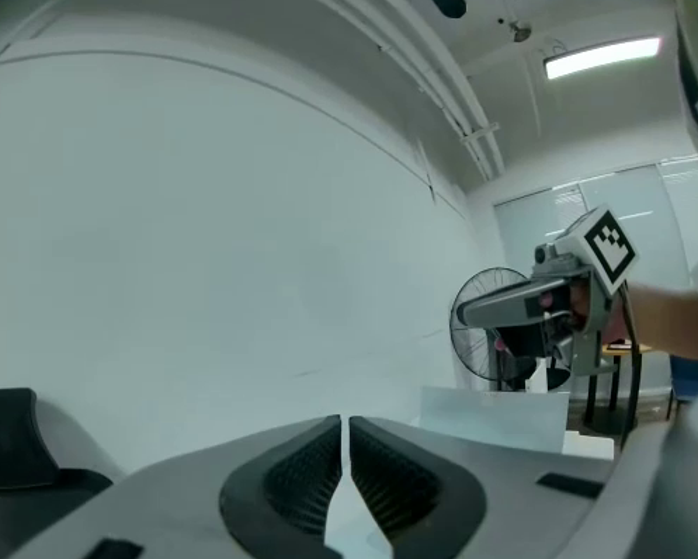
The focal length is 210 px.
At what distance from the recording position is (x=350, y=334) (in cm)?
71.2

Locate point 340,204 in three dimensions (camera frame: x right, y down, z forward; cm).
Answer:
(-3.3, -30.3, 84.1)

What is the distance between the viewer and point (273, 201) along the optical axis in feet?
2.069

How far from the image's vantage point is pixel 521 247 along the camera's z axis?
2222 mm

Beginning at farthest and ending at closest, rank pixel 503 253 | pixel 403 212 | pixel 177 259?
pixel 503 253 > pixel 403 212 > pixel 177 259

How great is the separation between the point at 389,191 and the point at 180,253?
104.5 cm

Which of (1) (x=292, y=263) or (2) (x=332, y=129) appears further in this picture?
(2) (x=332, y=129)

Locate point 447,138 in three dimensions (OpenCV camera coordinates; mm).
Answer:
(1368, -2017, 2622)

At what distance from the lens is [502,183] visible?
2372 millimetres

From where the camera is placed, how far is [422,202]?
56.82 inches

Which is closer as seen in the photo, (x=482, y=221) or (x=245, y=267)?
(x=245, y=267)

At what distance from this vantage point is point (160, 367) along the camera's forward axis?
0.331 m

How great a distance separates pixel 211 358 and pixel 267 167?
0.596 meters

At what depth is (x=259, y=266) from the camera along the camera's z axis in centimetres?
55.3

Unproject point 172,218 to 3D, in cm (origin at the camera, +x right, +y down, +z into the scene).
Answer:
(-42.1, -16.0, 41.9)

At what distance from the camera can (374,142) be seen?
46.28 inches

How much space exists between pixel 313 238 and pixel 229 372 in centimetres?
48.2

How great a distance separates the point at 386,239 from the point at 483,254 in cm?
212.2

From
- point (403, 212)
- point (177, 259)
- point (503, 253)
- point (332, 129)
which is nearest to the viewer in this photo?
point (177, 259)

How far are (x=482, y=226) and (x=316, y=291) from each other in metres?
2.719

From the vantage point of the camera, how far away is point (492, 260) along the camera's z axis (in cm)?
240.6

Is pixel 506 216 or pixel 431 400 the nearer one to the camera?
pixel 431 400

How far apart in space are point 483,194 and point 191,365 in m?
3.333
